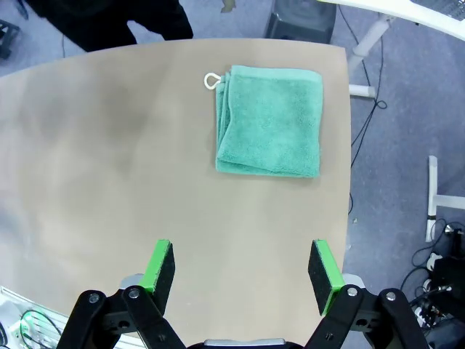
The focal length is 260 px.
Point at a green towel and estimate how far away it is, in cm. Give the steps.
Location: (269, 108)
Opposite edges: (216, 118), (319, 123)
Apparent size = sqrt((319 - 216)**2 + (123 - 118)**2) = 103 px
Physical size ~ 17.1 cm
Distance = focal length * physical size / apparent size = 260 * 17.1 / 103 = 43.2 cm
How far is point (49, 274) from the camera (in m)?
0.473
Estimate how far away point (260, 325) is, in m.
0.435
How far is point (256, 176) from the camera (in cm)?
44.1
